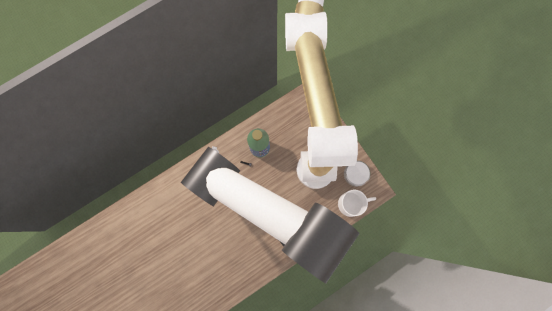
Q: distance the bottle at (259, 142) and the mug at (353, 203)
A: Roughly 0.39 m.
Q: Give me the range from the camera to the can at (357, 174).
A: Around 1.31 m.
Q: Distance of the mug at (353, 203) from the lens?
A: Maybe 1.32 m.
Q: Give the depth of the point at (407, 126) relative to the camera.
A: It's 2.02 m away.
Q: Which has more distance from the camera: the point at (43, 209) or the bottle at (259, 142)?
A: The point at (43, 209), I'd say.
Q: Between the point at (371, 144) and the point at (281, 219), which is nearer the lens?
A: That would be the point at (281, 219).
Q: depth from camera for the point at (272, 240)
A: Roughly 1.30 m.
